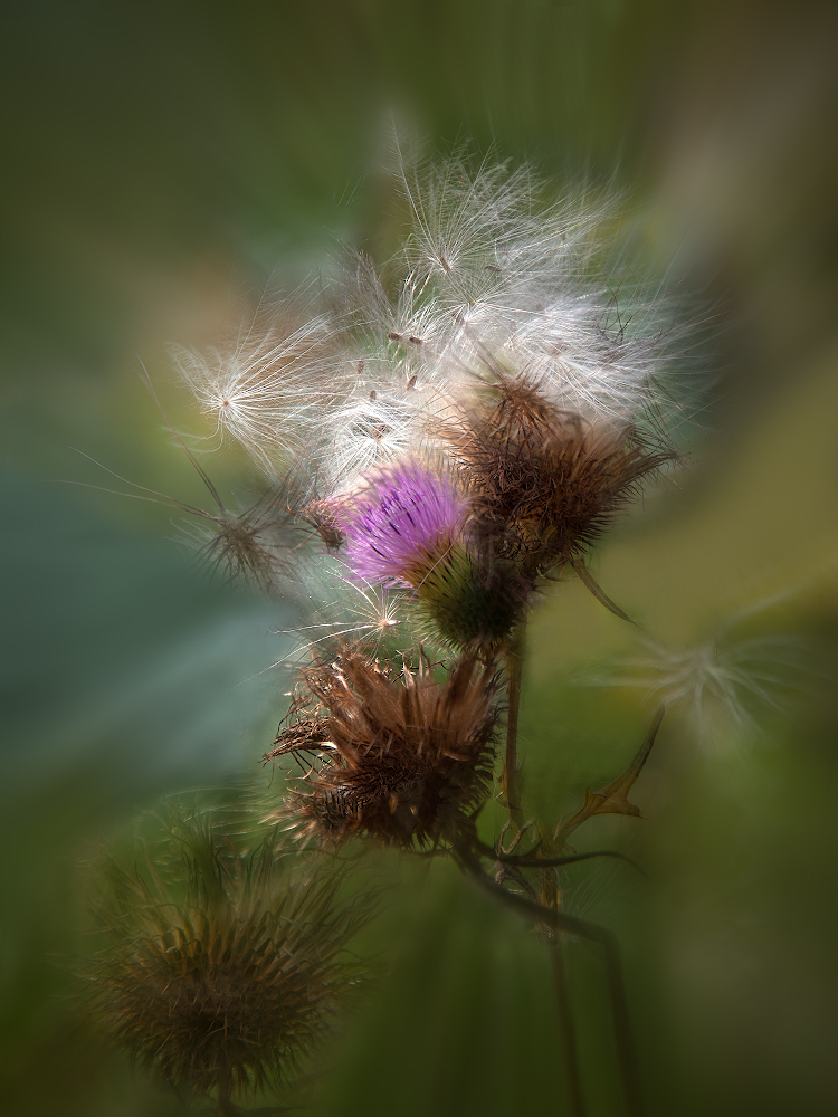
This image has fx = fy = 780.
Input: Judging by the image, how wide do you think the thistle seed head at column 390, row 748 is, in millimetres? Tell me briefly.
Output: roughly 32 mm
Input: Does the width of the blurred thistle head at column 219, row 958 exceed 28 mm?
Output: Yep.
Input: Any idea how wide the brown spiny bract at column 545, row 474 is, in millimetres? Tell me briefly.
Output: Approximately 27 mm.
